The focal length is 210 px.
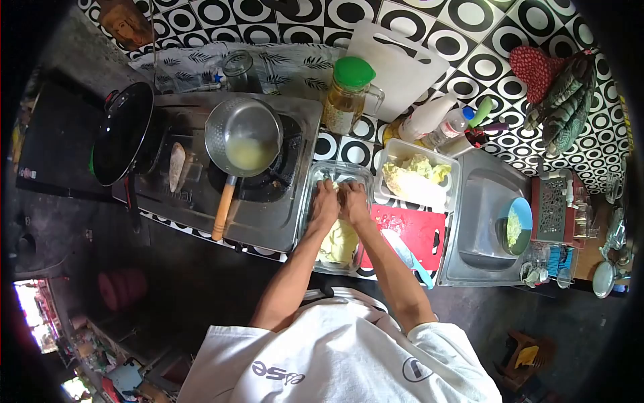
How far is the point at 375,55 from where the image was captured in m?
0.334

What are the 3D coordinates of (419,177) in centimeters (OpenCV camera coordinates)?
(23.4, -6.0, 46.1)

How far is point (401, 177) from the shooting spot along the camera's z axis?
17.79 inches

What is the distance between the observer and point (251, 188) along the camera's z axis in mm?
459

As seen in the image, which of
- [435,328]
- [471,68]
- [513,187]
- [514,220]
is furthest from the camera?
[513,187]

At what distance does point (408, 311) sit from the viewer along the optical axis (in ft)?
1.046

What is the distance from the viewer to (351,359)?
0.236 metres

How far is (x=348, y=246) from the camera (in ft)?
1.785

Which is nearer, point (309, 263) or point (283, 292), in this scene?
point (283, 292)

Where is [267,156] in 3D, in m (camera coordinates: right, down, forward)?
(-0.122, -0.101, 0.438)

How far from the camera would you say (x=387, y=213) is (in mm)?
578

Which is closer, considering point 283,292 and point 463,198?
point 283,292

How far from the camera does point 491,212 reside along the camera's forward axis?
55.6 cm

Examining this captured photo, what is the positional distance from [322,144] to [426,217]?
38.9cm

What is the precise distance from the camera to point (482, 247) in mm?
542

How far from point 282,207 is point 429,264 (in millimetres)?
476

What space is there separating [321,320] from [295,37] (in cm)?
58.9

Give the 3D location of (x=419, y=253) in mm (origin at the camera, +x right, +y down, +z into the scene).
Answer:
(293, 156, 568)

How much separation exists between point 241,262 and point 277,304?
3.757ft

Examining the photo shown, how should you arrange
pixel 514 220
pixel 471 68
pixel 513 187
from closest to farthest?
pixel 471 68 < pixel 514 220 < pixel 513 187

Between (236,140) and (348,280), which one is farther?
(348,280)

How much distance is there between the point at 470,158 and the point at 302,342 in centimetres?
74.9

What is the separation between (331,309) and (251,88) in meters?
0.607
